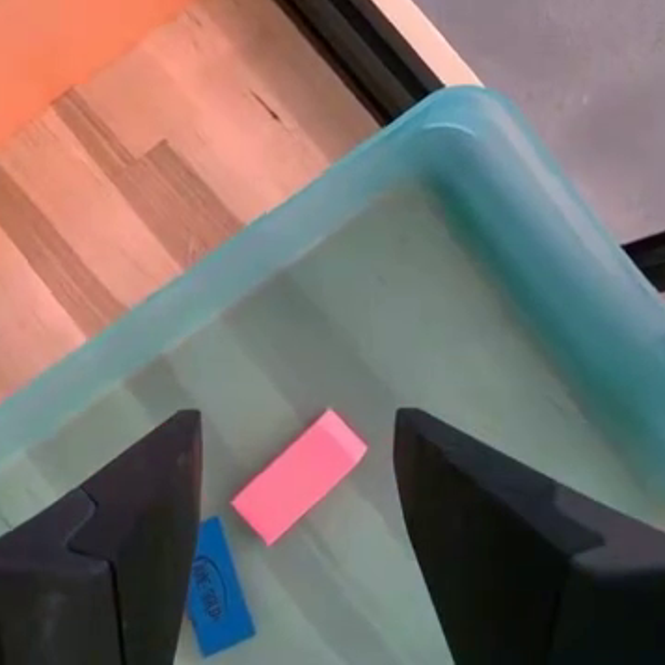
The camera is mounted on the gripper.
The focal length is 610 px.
Input: Which is safer from a crop that removes the bottom part of the photo, the blue eraser located at [218, 611] or the pink eraser located at [317, 461]?
Output: the pink eraser
Input: Would lifting the blue eraser located at [218, 611] straight up in the picture leave it on the right side of the image?
Output: no
Input: In OpenGL-style texture coordinates with v = 0 at the bottom of the image, which has the greater v, the blue eraser located at [218, 611] or the pink eraser located at [317, 461]?
Output: the pink eraser
Input: After exchanging the two side halves of this picture, would the right half contain the blue eraser located at [218, 611]?
Output: yes
